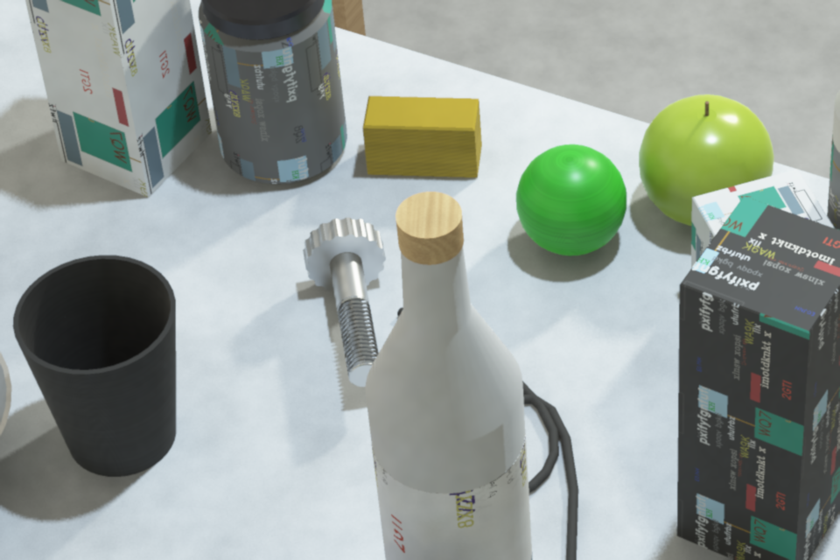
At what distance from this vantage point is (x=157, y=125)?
1.592m

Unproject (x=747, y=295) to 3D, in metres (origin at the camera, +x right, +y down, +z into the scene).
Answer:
(0.159, 0.007, 1.249)

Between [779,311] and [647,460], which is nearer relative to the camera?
[779,311]

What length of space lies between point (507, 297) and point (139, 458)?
0.244m

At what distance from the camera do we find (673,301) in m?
1.523

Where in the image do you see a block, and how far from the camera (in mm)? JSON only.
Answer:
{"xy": [423, 136], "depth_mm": 1585}

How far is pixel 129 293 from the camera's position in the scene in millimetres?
1446

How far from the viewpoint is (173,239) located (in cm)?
158.7

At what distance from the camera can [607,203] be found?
1.514 metres

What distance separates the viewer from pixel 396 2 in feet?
10.496

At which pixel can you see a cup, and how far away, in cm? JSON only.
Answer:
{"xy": [97, 334], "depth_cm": 146.6}

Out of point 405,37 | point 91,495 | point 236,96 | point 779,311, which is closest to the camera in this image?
point 779,311

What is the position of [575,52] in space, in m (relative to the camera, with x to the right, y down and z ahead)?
(0.188, -0.276, 3.112)

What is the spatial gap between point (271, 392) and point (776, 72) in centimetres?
168.0

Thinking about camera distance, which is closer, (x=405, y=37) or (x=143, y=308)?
(x=143, y=308)

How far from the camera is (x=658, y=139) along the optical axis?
1.528 m

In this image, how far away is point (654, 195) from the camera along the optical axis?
5.047 feet

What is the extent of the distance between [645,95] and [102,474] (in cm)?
168.6

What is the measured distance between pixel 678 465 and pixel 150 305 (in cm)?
31.2
